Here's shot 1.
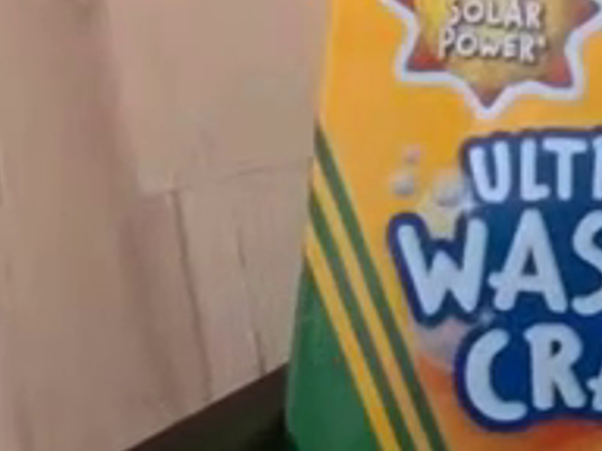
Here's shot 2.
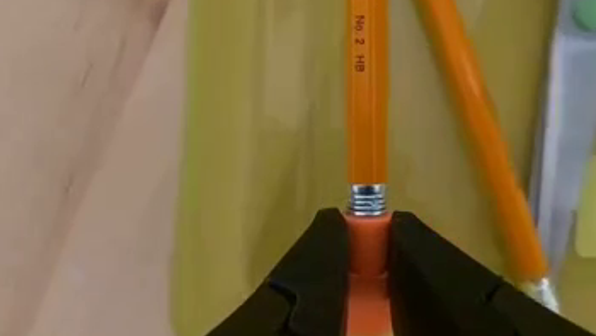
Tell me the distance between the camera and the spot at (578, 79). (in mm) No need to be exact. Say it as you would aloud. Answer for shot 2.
one hundred twenty-seven millimetres
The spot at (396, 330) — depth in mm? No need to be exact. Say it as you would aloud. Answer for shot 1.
ninety-one millimetres
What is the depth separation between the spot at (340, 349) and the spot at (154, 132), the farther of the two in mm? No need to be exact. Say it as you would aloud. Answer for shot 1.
thirty-one millimetres
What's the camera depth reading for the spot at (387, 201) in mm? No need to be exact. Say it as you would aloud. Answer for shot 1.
ninety-three millimetres
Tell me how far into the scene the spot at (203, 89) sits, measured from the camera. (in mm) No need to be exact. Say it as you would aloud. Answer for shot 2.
one hundred forty-two millimetres
